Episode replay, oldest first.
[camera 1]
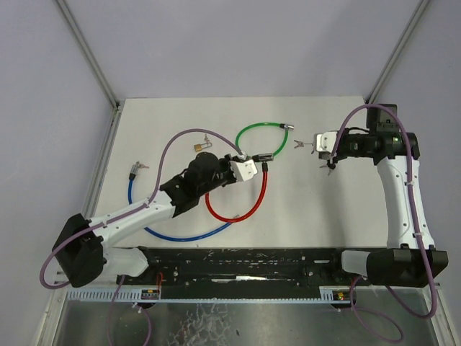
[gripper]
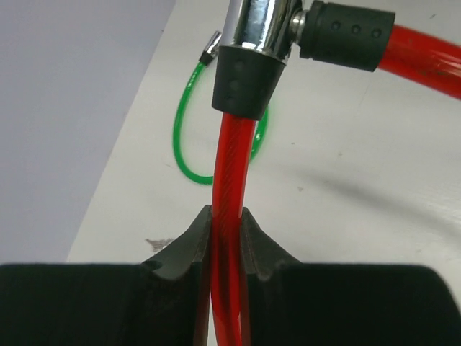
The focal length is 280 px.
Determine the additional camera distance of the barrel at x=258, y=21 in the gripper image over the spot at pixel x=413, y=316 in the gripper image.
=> About 50 mm
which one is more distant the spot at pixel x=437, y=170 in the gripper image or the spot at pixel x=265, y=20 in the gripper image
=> The spot at pixel x=437, y=170 in the gripper image
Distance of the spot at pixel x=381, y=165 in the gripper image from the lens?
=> About 295 mm
